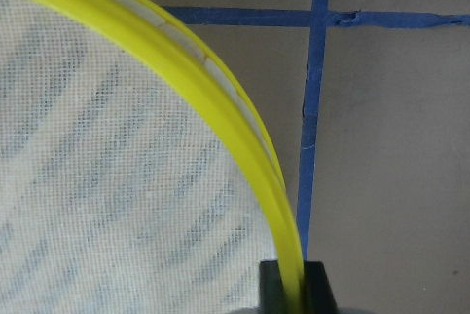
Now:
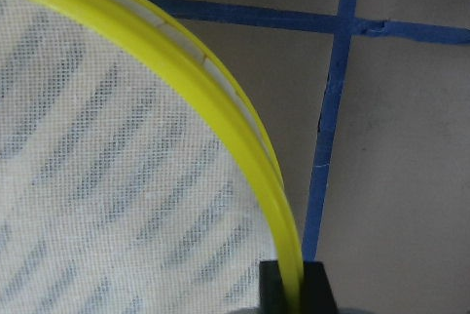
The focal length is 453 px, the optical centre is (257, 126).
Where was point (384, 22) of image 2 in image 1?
[356, 13]
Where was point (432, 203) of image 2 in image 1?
[413, 174]
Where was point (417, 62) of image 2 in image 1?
[389, 47]
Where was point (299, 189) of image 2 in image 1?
[289, 170]
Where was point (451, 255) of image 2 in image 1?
[434, 221]
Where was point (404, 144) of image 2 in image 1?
[382, 123]
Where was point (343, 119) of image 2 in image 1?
[324, 104]
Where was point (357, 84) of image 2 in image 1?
[335, 71]
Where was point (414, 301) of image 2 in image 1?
[403, 265]
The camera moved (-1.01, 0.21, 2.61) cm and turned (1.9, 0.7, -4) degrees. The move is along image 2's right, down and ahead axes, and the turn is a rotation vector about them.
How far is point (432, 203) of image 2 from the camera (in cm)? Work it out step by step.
Match in image 1: (413, 174)
Lens distortion: small
With the camera's turn undone = (413, 174) rotated by (-1.9, -0.7, 4) degrees = (403, 200)
Disparity in x = 403 - 432 = -29 px
Pixels from centre = 403 - 257 = 146 px
Depth = (focal length * move right - pixels from centre * move ahead) / disparity = (453 * (-1.01) - 146 * 2.61) / (-29) = (-457.53 - 381.06) / (-29) = -838.59 / (-29) = 28.9 cm
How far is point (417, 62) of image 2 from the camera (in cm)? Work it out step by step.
Match in image 1: (389, 47)
Lens distortion: small
With the camera's turn undone = (389, 47) rotated by (-1.9, -0.7, 4) degrees = (387, 72)
Disparity in x = 387 - 417 = -30 px
Pixels from centre = 387 - 257 = 130 px
Depth = (focal length * move right - pixels from centre * move ahead) / disparity = (453 * (-1.01) - 130 * 2.61) / (-30) = (-457.53 - 339.3) / (-30) = -796.83 / (-30) = 26.6 cm
